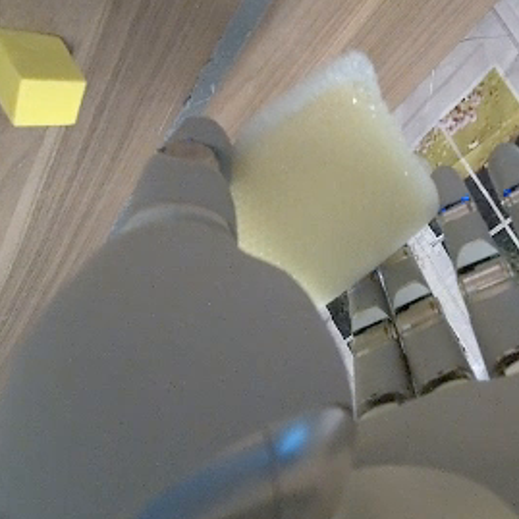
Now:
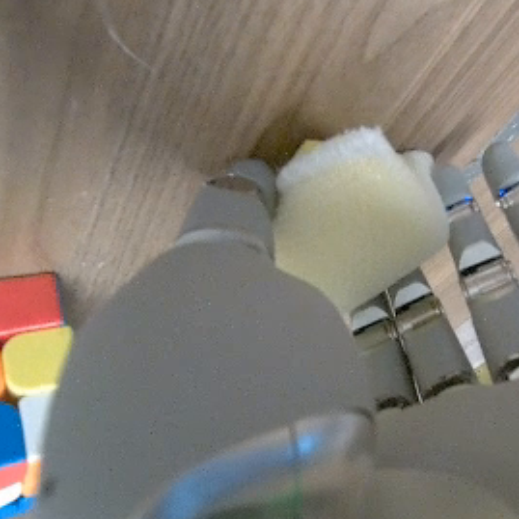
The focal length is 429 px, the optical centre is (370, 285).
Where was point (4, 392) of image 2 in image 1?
out of view
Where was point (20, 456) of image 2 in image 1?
out of view
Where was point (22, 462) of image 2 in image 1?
out of view
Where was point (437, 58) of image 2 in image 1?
out of view
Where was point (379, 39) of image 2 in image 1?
out of view
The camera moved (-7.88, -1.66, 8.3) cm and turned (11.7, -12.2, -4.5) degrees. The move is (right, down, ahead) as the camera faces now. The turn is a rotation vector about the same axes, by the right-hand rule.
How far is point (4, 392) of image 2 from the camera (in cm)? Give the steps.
In image 1: out of view, so can't triangulate
Depth ≈ 12.1 cm
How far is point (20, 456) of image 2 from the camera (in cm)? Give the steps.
In image 1: out of view, so can't triangulate
Depth ≈ 11.5 cm
